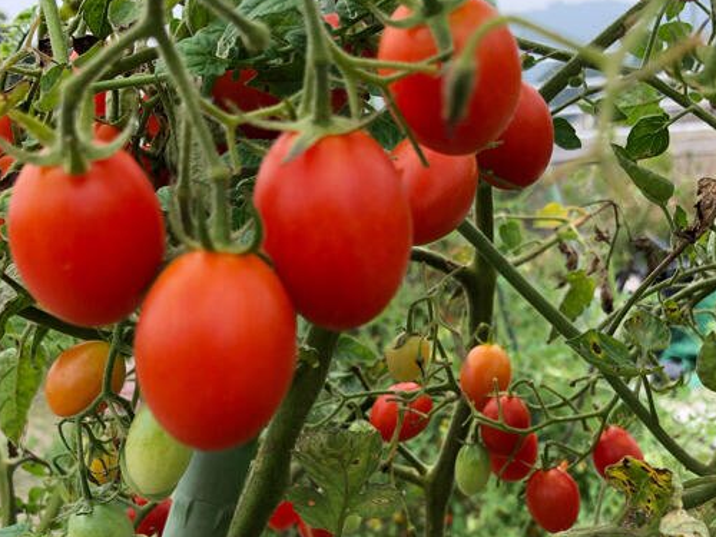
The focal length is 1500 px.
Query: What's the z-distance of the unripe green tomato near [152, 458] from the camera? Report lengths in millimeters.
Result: 474 mm
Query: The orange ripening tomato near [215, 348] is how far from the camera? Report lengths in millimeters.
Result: 347 mm
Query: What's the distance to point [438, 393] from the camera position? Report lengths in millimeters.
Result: 689 mm
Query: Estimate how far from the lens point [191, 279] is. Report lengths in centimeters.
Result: 35.1 cm
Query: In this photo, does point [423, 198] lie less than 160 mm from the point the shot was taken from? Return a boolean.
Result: False
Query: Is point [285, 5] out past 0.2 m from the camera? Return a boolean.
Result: True
